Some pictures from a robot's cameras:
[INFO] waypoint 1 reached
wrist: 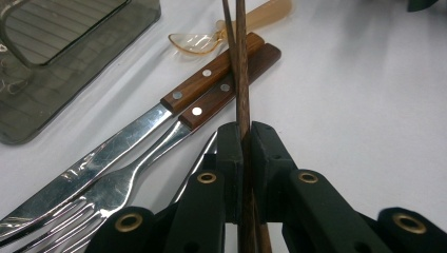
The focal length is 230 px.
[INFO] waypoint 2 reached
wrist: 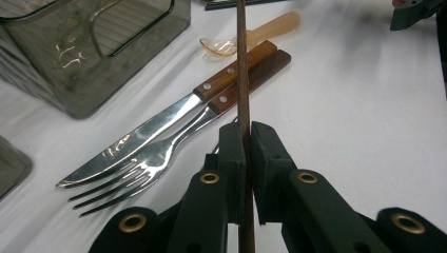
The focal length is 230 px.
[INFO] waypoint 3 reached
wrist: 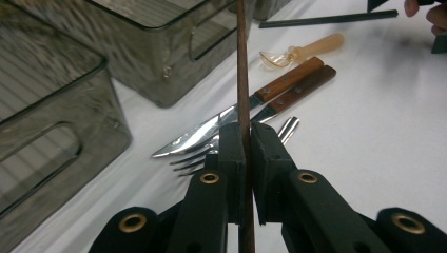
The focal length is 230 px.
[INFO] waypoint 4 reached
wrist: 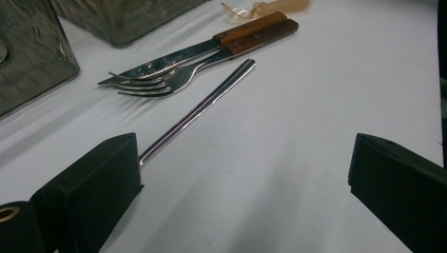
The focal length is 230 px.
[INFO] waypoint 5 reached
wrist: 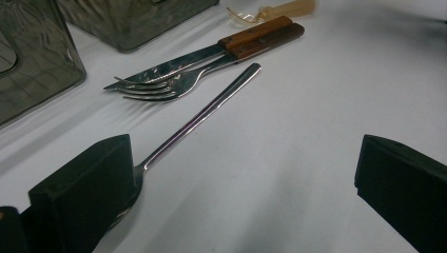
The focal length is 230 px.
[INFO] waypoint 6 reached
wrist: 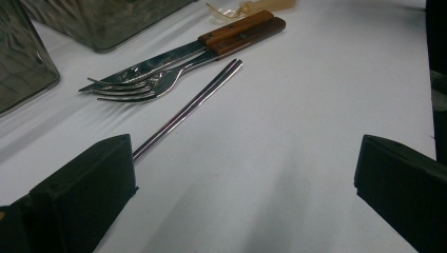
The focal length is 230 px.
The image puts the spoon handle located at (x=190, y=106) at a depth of 16.4 cm.
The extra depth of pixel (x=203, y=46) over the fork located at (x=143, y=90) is 3.5 cm.
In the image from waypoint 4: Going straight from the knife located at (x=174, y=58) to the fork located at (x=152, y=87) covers 3.6 cm.
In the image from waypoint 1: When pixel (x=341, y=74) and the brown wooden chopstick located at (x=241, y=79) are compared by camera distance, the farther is pixel (x=341, y=74).
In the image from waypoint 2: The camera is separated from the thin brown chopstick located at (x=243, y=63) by 11.8 cm.
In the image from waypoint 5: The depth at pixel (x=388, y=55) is 24.6 cm.
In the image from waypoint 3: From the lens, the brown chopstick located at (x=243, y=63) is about 12.3 cm away.
